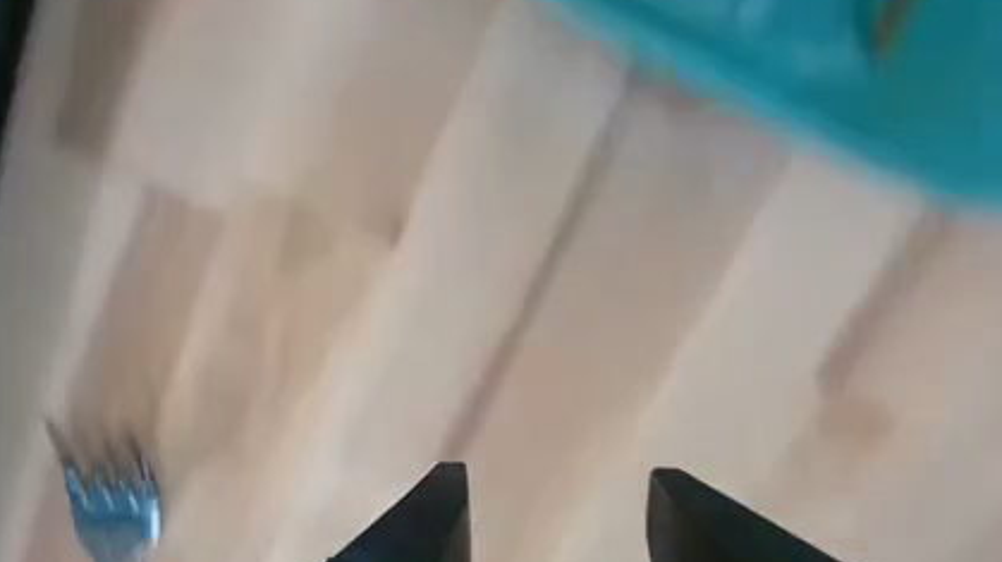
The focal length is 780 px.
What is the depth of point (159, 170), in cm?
19.3
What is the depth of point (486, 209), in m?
0.21
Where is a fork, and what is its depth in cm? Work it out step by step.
Pixel: (111, 479)
Edges: (80, 538), (162, 520)
Apparent size = √((162 − 80)² + (538 − 520)²) = 84 px
Physical size ≈ 2.5 cm
Depth = focal length × physical size ÷ apparent size = 780 × 2.5 ÷ 84 = 23.2 cm
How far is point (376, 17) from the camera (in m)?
0.18
